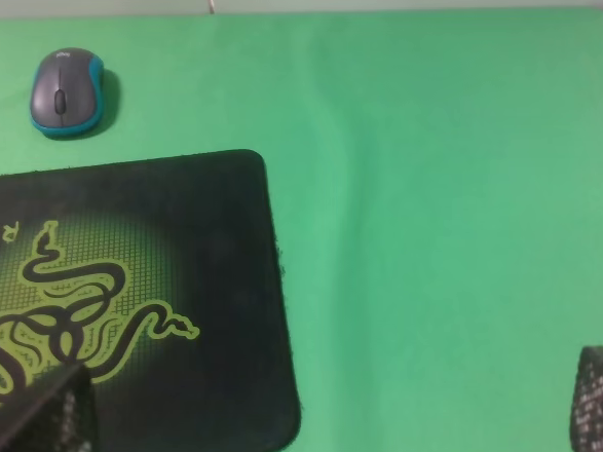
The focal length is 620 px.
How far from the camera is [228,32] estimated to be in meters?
0.624

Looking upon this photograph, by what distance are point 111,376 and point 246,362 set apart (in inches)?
3.22

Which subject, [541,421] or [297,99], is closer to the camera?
[541,421]

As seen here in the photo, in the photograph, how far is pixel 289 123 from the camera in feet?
1.760

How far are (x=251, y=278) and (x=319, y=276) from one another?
4.8 cm

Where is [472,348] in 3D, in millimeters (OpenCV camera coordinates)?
(108, 78, 396)

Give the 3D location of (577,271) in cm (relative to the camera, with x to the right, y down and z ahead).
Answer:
(19.1, 3.2, 43.3)

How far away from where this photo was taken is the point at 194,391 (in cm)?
38.1

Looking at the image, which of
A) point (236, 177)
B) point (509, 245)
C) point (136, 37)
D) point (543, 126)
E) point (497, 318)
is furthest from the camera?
point (136, 37)

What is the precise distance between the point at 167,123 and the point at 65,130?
0.082 metres

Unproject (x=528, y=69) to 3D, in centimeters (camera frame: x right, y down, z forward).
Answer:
(21.0, -14.5, 58.0)

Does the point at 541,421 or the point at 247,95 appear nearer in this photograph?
the point at 541,421

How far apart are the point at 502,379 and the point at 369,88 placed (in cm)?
29.1

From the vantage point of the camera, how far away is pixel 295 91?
22.20 inches

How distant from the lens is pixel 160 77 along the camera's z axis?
1.902ft

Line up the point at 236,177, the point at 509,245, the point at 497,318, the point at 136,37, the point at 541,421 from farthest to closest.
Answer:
the point at 136,37
the point at 236,177
the point at 509,245
the point at 497,318
the point at 541,421

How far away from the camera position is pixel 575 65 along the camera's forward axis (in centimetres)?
58.4

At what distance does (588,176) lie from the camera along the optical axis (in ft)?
1.613

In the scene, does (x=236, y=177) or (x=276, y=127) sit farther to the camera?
(x=276, y=127)

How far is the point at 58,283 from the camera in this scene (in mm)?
434

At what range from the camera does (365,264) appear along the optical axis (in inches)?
17.30

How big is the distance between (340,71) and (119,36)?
222 mm

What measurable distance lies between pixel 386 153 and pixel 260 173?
0.344 feet
